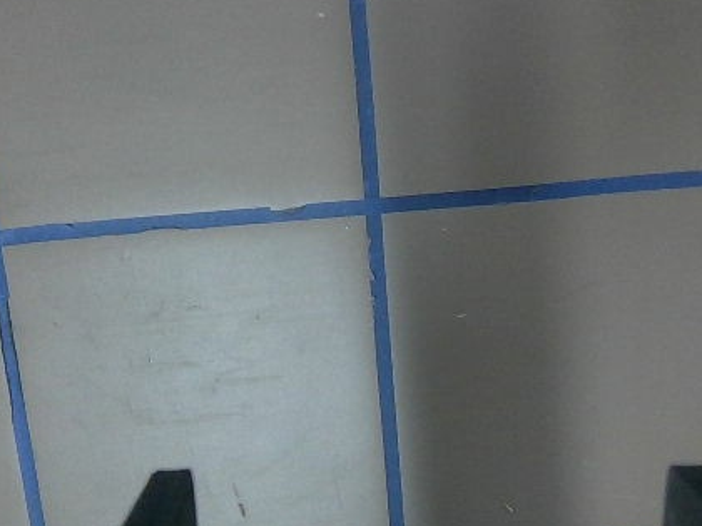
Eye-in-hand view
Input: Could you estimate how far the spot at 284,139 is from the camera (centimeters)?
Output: 48.0
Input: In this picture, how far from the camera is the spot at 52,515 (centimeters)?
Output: 51.9
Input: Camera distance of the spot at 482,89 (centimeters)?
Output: 47.2
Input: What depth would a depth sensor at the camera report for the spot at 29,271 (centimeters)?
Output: 49.5
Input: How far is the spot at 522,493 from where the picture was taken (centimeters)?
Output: 50.8
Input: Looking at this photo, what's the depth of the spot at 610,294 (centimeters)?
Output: 48.7
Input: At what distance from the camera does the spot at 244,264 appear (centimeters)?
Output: 49.1
